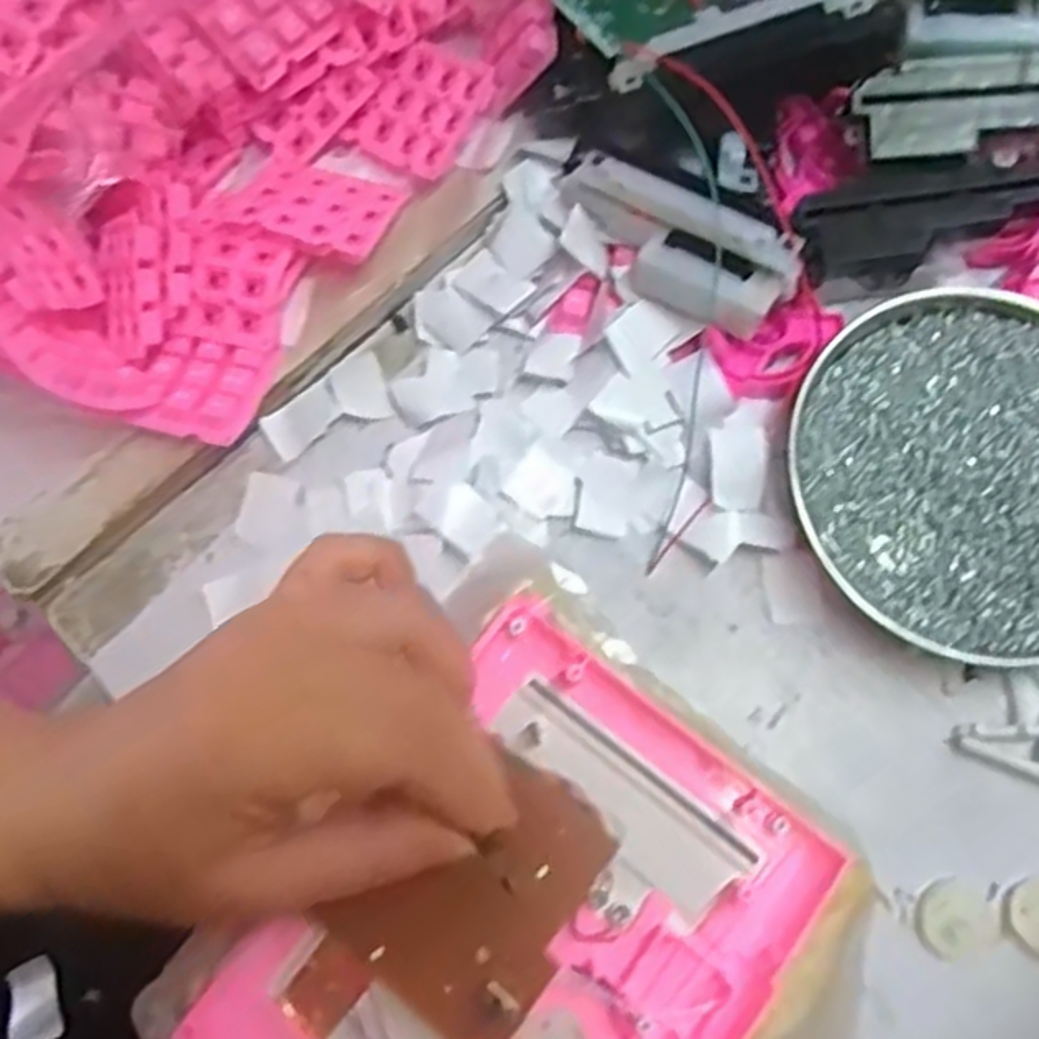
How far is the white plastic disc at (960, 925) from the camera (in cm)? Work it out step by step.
Edges: (913, 923), (997, 924)
Actual size ≈ 2.8 cm
Size in the image = √((997 - 913)² + (924 - 923)²) = 84 px
Focal length ≈ 990 px
Distance from the camera = focal length × actual size / size in the image = 990 × 2.8 / 84 = 33.0 cm
